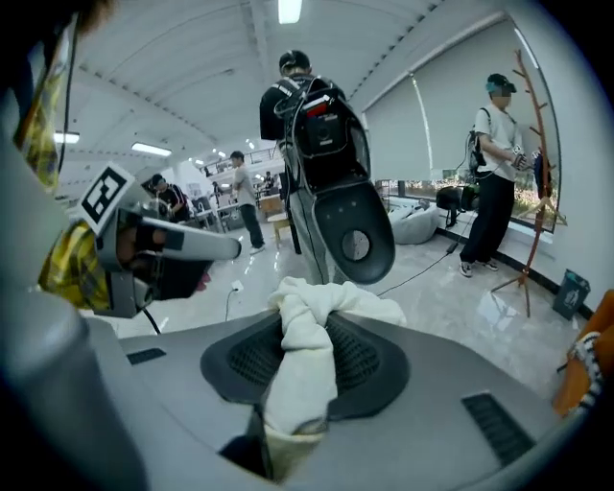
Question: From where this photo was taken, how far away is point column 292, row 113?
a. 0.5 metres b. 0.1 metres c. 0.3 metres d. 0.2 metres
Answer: a.

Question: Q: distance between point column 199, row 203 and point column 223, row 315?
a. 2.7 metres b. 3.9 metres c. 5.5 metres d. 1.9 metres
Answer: b.

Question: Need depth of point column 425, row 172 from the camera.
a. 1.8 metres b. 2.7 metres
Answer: a.

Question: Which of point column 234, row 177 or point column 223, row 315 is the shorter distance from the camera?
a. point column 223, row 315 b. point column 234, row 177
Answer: a.

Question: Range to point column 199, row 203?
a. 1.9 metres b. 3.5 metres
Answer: b.

